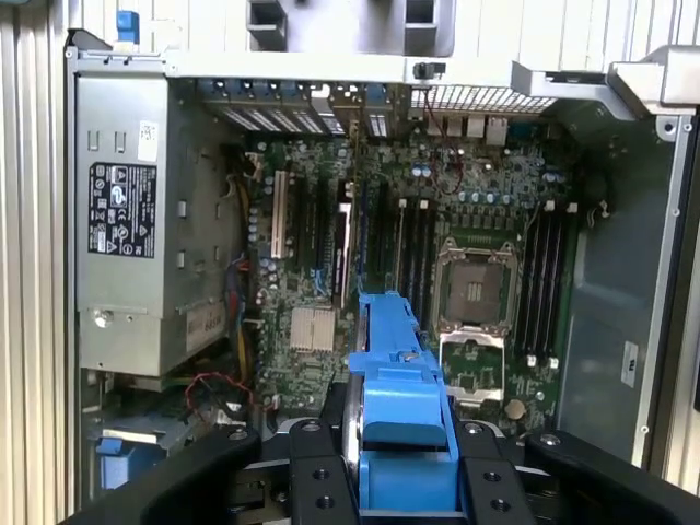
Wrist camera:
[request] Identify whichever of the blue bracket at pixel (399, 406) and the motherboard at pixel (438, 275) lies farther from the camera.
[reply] The motherboard.
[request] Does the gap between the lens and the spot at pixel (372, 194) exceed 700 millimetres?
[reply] No.
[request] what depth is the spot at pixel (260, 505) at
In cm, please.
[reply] Around 10.5 centimetres.
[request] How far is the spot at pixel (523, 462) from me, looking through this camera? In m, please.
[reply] Around 0.115 metres.
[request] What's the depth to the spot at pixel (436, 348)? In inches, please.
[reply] Around 17.4 inches.
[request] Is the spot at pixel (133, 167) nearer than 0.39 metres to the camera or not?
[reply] Yes.
